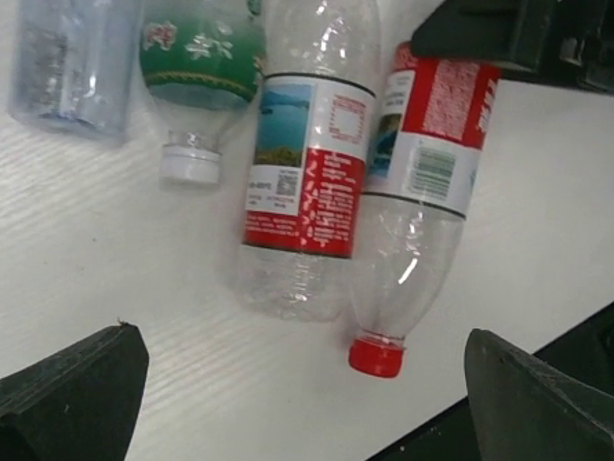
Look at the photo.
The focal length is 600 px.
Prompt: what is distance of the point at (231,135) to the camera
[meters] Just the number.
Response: 0.357

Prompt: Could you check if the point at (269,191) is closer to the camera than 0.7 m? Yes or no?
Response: Yes.

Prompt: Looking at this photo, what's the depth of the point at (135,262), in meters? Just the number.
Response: 0.344

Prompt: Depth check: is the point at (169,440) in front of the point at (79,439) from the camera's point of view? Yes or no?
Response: No.

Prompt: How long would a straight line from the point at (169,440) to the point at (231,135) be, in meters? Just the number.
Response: 0.185

